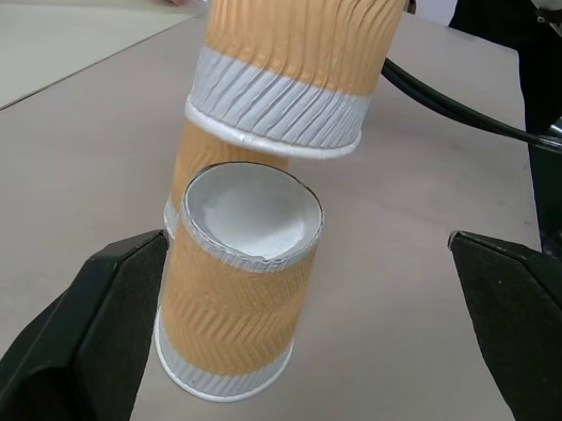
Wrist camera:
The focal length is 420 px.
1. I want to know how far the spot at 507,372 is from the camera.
0.080 m
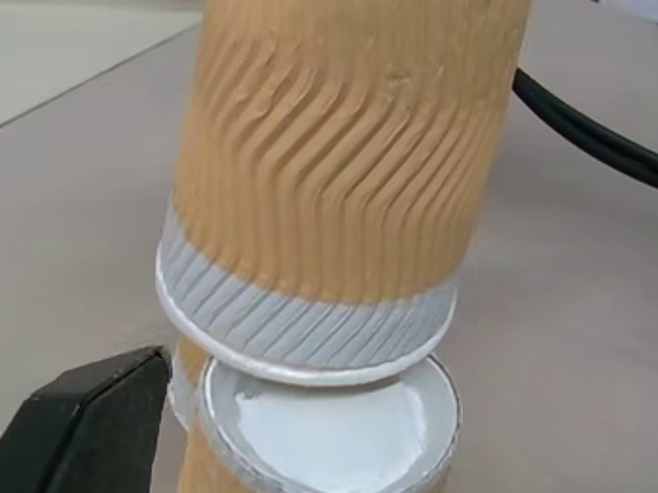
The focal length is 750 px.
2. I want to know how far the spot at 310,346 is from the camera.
0.137 m
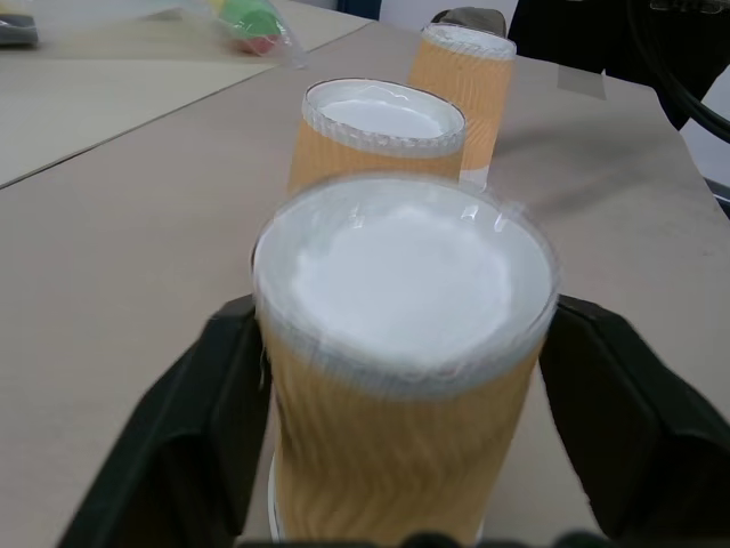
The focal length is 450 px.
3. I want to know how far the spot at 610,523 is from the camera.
0.070 m
